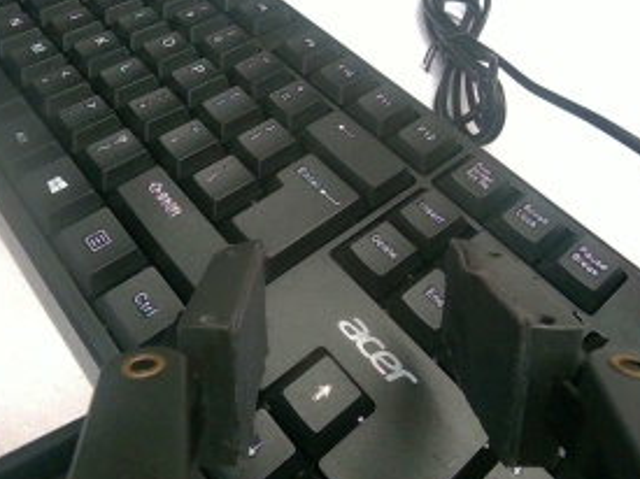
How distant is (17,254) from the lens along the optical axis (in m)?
0.148

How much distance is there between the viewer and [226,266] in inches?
3.53

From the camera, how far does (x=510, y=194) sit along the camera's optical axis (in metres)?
0.151

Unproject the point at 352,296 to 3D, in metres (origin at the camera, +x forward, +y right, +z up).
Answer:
(0.131, 0.008, -0.015)

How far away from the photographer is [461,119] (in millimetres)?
181

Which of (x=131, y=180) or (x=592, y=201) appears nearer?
(x=131, y=180)

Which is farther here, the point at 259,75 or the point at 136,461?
the point at 259,75

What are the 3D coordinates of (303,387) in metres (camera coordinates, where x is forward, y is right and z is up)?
(0.113, -0.004, -0.033)

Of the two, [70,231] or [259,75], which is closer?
[70,231]

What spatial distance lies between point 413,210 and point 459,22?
0.454 feet

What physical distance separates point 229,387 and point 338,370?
0.155 feet

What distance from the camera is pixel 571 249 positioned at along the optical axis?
139 millimetres

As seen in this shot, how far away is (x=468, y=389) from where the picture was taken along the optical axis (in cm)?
8.6

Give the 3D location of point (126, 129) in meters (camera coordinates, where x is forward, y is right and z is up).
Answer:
(0.153, -0.059, 0.034)

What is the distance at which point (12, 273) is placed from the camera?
145mm

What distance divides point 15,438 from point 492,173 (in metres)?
0.146

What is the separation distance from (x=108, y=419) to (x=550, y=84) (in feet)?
0.731

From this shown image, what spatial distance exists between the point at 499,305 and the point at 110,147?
12.1cm

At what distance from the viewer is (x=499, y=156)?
0.190 metres

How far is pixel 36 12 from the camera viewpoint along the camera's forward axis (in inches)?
7.40

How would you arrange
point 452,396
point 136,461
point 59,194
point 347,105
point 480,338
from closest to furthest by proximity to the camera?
point 136,461
point 480,338
point 452,396
point 59,194
point 347,105

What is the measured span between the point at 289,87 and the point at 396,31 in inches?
3.60

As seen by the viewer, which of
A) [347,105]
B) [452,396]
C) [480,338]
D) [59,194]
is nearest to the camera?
[480,338]
